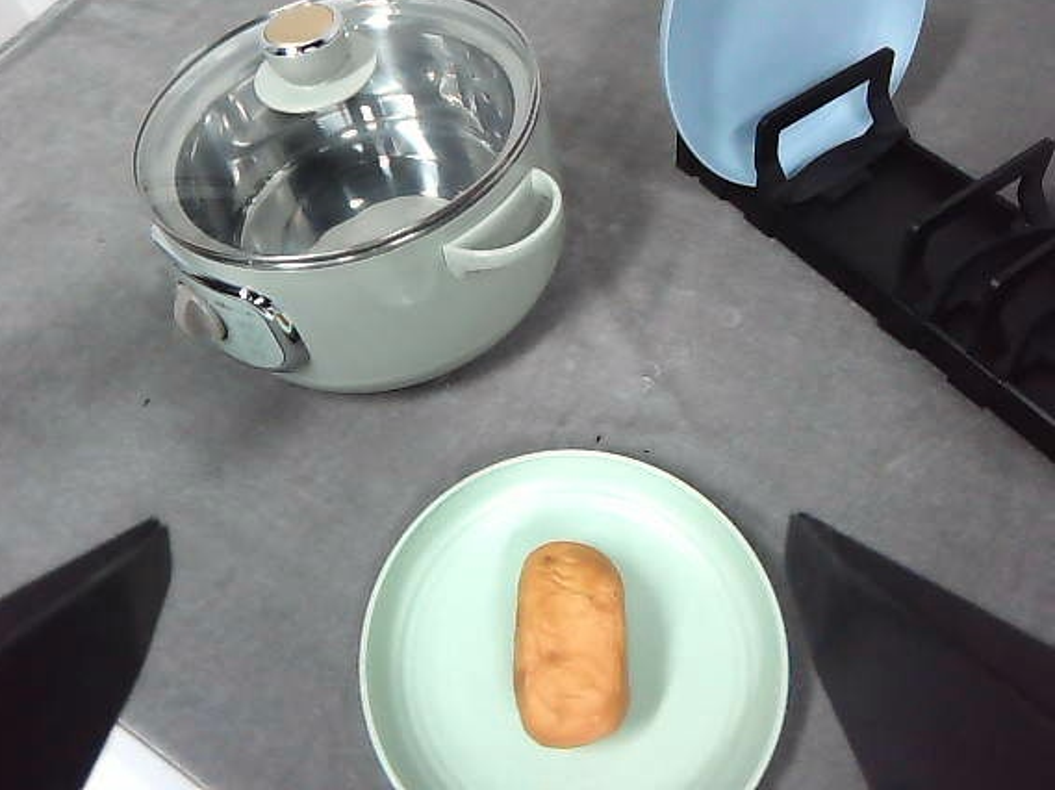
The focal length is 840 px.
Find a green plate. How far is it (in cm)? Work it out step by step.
Pixel: (707, 642)
Edges: (366, 620), (781, 620)
Apparent size = 781 - 366 = 415 px
True size: about 19.9 cm
Distance from the camera = focal length * true size / apparent size = 840 * 19.9 / 415 = 40.3 cm
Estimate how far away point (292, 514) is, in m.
0.491
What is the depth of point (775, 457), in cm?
46.1
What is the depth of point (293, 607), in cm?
45.7
